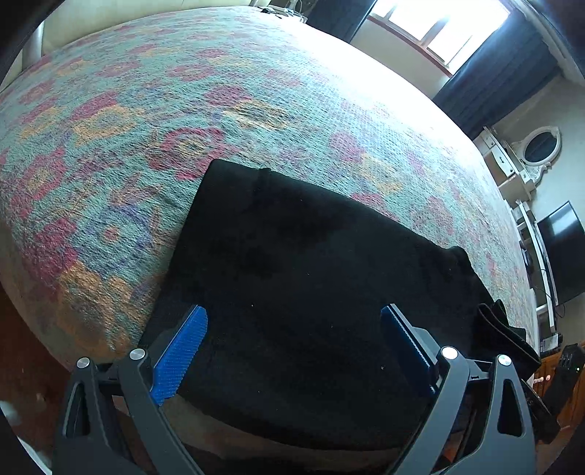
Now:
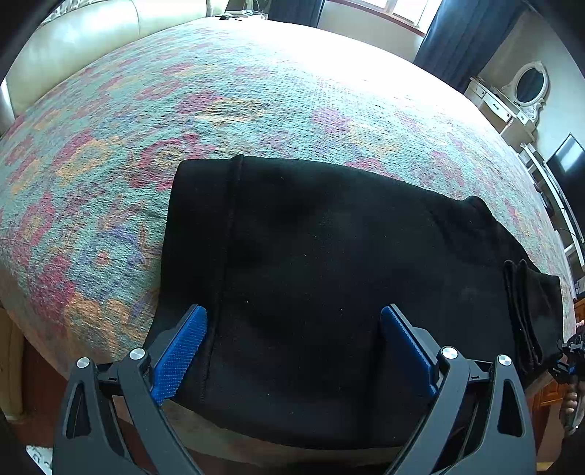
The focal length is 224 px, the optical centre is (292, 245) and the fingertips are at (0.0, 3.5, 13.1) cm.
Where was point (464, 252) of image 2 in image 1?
[439, 295]
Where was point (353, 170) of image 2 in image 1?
[359, 204]
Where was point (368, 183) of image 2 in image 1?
[369, 218]
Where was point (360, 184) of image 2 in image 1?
[362, 218]
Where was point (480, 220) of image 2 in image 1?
[459, 269]
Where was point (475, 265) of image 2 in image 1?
[447, 307]
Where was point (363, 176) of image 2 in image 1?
[366, 211]
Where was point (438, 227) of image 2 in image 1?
[421, 269]
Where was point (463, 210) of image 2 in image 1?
[446, 257]
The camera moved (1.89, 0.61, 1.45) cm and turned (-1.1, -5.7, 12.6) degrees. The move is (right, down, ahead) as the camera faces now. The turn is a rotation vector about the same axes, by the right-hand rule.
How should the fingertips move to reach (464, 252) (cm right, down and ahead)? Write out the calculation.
In image 1: (439, 295)
Lens distortion: too large to triangulate
Depth by eye ≈ 14.4 cm
Right of the camera ≈ 14.1 cm
Down from the camera ≈ 0.6 cm
Offset = (right, down, depth) - fingertips = (14.1, 0.6, 14.4) - (0.0, 3.5, 13.1) = (14.1, -2.9, 1.3) cm
Would the fingertips close on that exact spot? no
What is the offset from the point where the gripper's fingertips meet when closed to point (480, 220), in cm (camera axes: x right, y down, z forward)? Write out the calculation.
In image 1: (459, 269)
Lens distortion: too large to triangulate
Depth by eye ≈ 16.3 cm
Right of the camera ≈ 18.7 cm
Down from the camera ≈ -2.5 cm
Offset = (right, down, depth) - fingertips = (18.7, -2.5, 16.3) - (0.0, 3.5, 13.1) = (18.7, -6.0, 3.2) cm
Would the fingertips close on that exact spot? no
